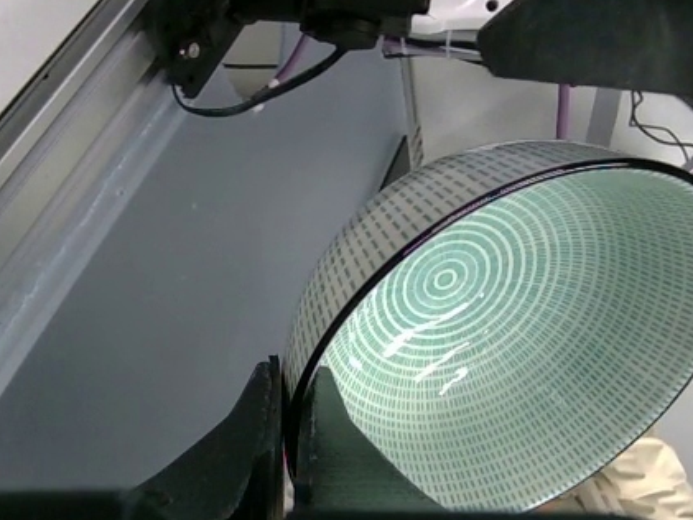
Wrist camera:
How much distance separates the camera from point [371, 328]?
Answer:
6.6 inches
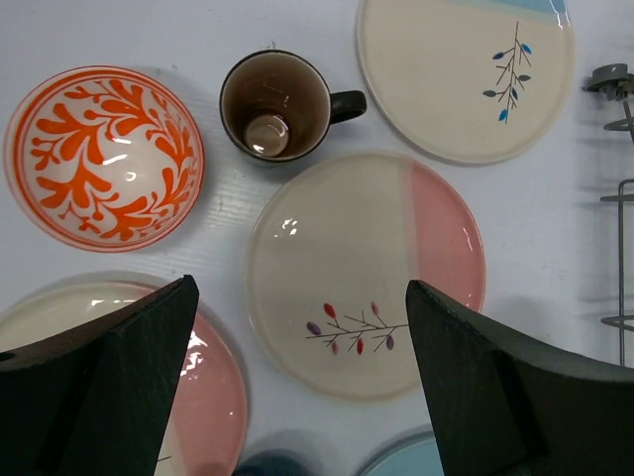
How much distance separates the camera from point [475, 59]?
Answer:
13.4 inches
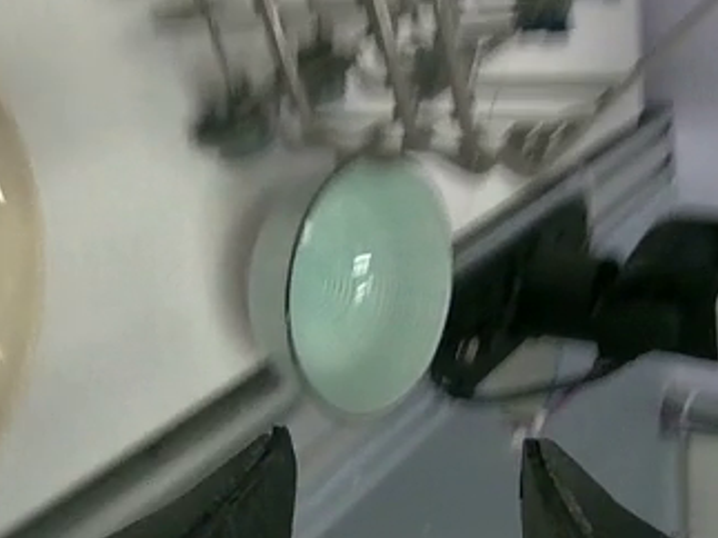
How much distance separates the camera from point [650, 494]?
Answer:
32.8 inches
